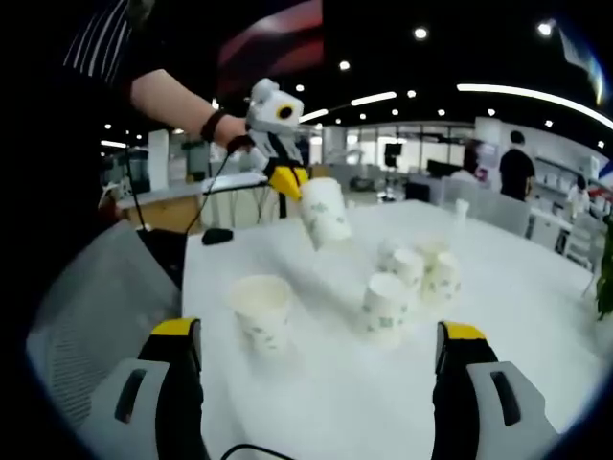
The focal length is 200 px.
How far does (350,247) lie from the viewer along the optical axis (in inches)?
20.49

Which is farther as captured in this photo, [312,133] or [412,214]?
[312,133]

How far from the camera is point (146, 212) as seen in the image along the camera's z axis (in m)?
1.373

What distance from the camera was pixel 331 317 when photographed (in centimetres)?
28.6

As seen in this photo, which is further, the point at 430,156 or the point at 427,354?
the point at 430,156

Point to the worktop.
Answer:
(535, 316)

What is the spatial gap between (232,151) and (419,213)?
859 mm

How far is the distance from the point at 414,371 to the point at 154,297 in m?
0.394

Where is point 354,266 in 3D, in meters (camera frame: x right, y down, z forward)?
(0.081, 0.072, 0.428)

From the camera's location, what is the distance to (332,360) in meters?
0.212

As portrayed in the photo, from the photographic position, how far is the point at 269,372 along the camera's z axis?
191mm

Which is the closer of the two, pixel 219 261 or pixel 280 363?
pixel 280 363

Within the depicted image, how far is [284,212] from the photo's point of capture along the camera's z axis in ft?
2.932

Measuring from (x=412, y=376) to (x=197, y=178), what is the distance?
5.947 meters

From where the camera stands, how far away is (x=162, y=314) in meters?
0.238

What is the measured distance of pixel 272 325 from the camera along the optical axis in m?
0.188

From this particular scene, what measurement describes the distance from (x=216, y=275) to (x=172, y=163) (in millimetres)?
5919

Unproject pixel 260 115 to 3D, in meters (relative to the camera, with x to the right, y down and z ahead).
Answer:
(-0.083, -0.171, 0.252)
